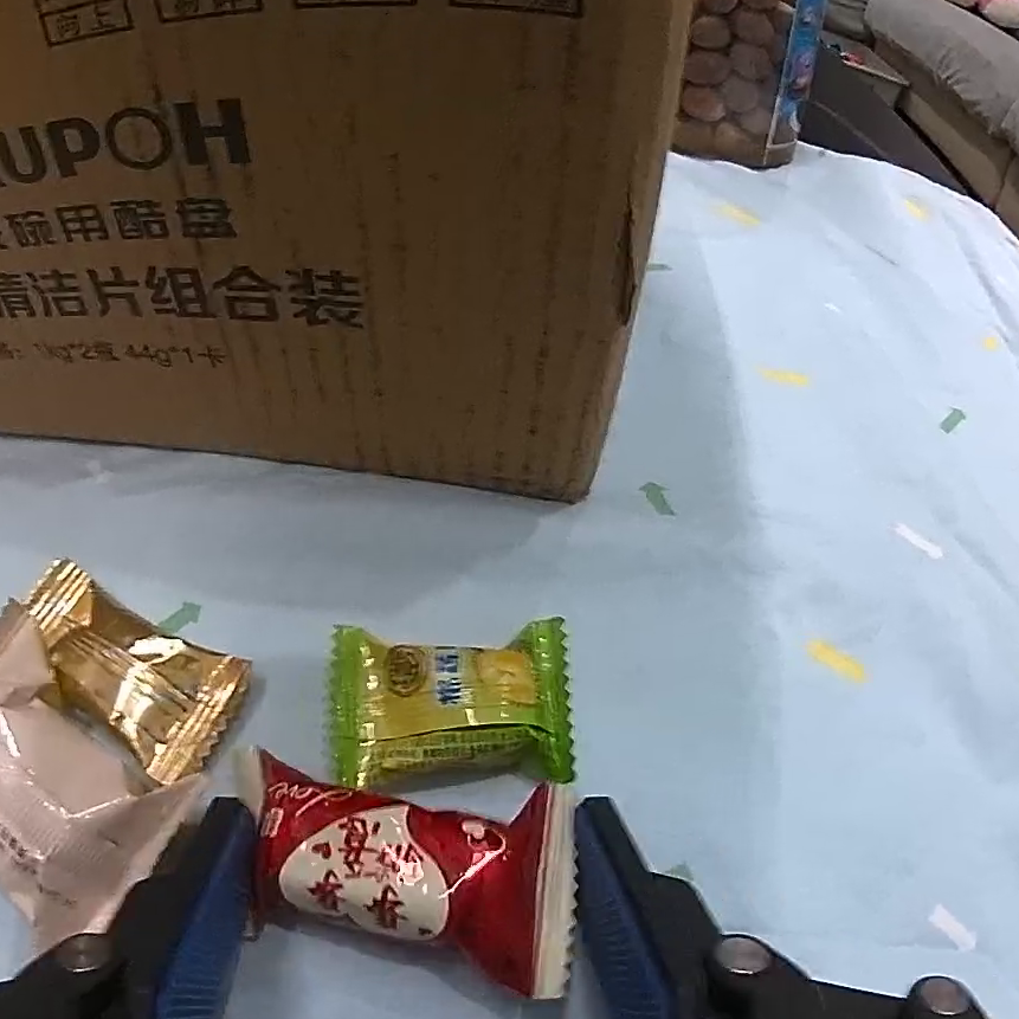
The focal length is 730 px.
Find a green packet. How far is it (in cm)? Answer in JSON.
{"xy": [449, 703], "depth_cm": 12.9}
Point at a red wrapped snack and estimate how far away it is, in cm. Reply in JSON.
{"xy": [413, 869], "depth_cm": 10.6}
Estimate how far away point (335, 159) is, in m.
0.096
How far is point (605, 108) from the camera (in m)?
0.079
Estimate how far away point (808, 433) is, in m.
0.173
